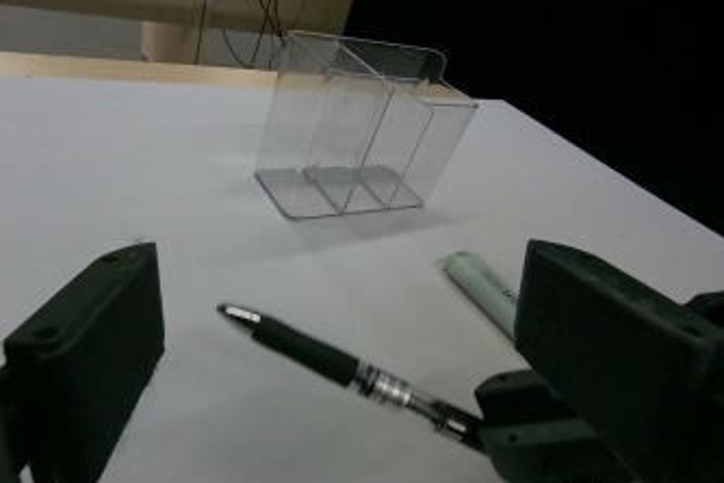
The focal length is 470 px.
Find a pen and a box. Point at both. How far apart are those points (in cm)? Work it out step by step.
Pen: at (321, 356), depth ≈ 16.5 cm
Box: at (354, 126), depth ≈ 27.4 cm
Offset in the image plane ≈ 10.8 cm
Depth offset = 27.4 - 16.5 = 10.9 cm
Total distance = √(offset in the image plane² + depth offset²) = √(10.8² + 10.9²) = 15.3 cm
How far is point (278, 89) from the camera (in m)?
0.295
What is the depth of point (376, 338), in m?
0.243
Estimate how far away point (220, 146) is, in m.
0.354
